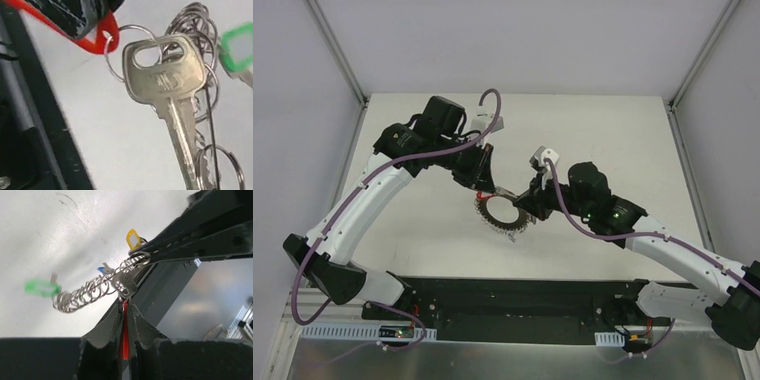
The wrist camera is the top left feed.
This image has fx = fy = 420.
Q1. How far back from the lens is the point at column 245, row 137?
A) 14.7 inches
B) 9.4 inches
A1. A) 14.7 inches

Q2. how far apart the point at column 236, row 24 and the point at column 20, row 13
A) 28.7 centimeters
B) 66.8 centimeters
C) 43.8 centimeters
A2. A) 28.7 centimeters

